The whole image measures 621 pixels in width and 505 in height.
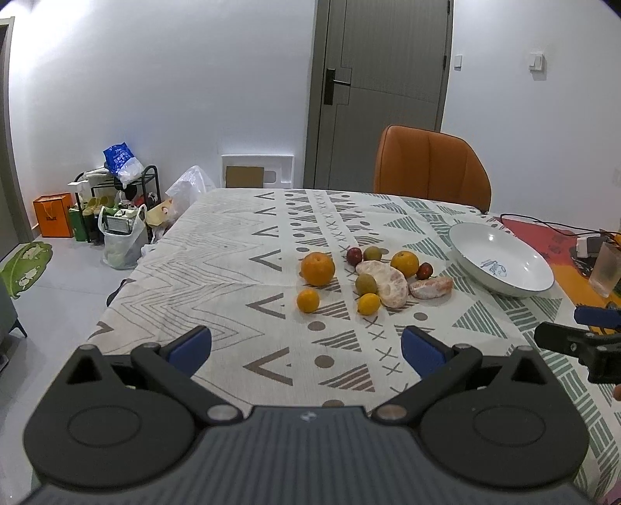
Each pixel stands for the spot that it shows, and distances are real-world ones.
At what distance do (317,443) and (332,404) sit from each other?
19.0 centimetres

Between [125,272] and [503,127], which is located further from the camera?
[125,272]

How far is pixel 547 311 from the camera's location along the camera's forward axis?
0.331 m

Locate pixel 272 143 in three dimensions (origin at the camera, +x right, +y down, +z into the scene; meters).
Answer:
(-0.221, -0.728, 1.701)

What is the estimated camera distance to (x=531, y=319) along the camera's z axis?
1.037 feet

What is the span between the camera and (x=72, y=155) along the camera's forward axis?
154.2cm

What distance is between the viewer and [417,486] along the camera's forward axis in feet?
0.119

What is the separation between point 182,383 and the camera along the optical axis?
0.069 m

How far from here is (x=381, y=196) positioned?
649 mm

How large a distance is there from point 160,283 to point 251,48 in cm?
166.0

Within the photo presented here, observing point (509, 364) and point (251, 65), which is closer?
point (509, 364)

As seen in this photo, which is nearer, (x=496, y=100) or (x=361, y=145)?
(x=496, y=100)

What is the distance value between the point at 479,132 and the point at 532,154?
1.430 feet

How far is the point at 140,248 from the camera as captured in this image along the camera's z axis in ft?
5.146

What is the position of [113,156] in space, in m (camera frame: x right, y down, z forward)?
(-1.225, -0.648, 1.439)

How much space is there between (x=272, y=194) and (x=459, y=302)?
0.438 meters

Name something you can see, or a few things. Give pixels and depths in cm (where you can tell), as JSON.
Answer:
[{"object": "black handle", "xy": [330, 87], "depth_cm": 152.8}, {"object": "orange paper shopping bag", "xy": [53, 215]}, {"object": "orange upholstered chair", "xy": [429, 167], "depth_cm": 90.7}]

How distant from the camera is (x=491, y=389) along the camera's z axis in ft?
0.197
